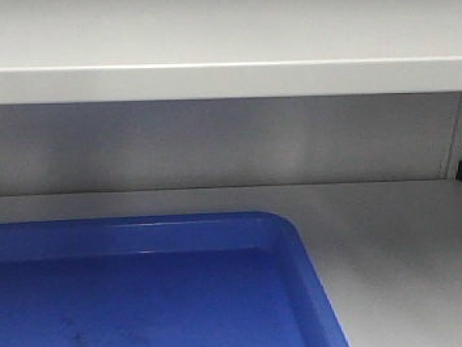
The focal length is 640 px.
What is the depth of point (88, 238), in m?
0.631
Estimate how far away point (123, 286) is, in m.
0.599
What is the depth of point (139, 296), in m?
0.583
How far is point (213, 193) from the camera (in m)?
0.750
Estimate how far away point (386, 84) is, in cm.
33.6
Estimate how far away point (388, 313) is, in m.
0.573
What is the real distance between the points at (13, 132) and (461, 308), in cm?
49.1
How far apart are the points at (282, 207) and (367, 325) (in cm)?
19.2
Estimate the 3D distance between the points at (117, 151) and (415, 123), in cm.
35.4
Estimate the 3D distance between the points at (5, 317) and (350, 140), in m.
0.433
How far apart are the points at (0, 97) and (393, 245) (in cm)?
47.6
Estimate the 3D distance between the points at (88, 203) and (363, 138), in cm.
32.9
